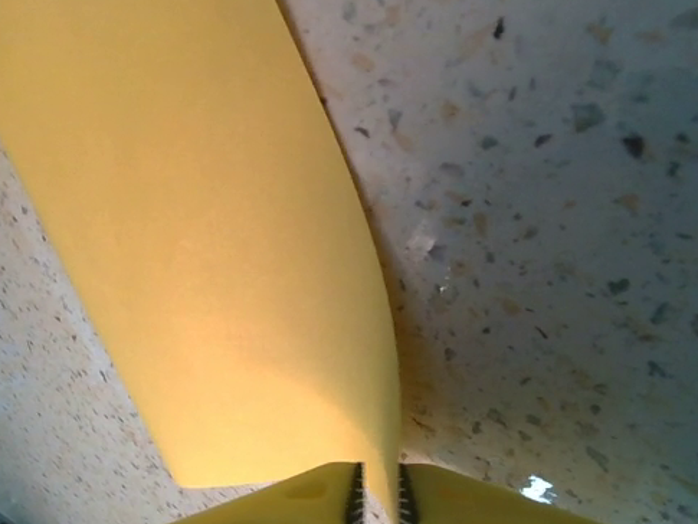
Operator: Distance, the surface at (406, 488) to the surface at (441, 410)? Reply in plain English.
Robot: Straight-line distance, the surface at (406, 488) to the surface at (441, 410): 1.6 centimetres.
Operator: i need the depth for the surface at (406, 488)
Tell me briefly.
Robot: The depth of the surface at (406, 488) is 7.8 centimetres.
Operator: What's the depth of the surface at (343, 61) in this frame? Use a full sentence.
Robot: The camera's distance to the surface at (343, 61) comes out to 7.3 centimetres.
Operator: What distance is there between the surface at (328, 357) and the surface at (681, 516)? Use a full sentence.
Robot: The surface at (328, 357) and the surface at (681, 516) sit about 5.6 centimetres from each other.
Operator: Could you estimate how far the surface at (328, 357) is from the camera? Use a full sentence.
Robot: Looking through the camera, the surface at (328, 357) is about 9.6 centimetres away.
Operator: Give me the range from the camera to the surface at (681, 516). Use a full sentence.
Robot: The camera's distance to the surface at (681, 516) comes out to 7.2 centimetres.
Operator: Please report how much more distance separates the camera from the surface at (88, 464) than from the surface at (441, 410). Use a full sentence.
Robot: Depth-wise, the surface at (88, 464) exceeds the surface at (441, 410) by 13.6 centimetres.
